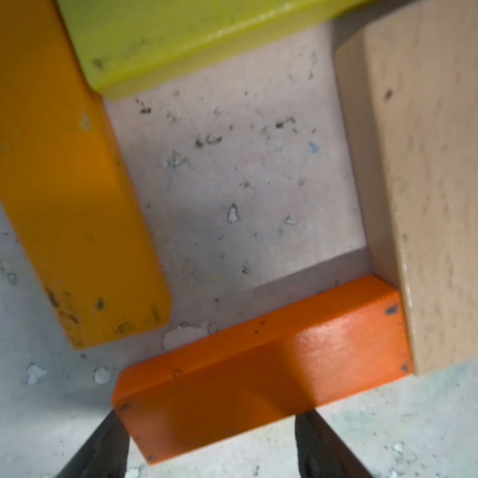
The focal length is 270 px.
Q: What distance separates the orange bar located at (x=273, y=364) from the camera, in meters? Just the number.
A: 0.08
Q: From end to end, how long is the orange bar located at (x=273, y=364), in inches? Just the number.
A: 3
